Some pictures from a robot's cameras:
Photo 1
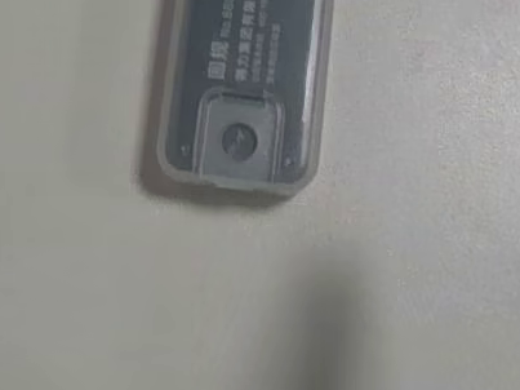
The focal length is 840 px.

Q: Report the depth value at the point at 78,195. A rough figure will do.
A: 8 inches.
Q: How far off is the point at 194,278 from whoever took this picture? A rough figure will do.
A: 8 inches.
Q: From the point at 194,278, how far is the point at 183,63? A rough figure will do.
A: 2 inches.
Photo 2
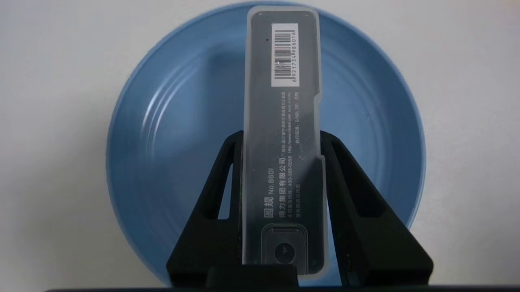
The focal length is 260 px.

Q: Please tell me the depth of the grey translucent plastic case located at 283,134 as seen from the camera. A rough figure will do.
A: 4 inches.
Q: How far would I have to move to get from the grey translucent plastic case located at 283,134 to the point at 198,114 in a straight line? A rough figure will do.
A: 4 inches.
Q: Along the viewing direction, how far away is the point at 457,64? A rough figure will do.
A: 7 inches.
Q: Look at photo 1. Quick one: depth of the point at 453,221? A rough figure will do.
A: 8 inches.
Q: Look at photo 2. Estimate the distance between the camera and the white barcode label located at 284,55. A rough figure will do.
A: 5 inches.
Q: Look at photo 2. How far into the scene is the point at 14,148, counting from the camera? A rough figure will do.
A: 8 inches.
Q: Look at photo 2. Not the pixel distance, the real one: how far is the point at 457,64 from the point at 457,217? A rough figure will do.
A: 4 inches.
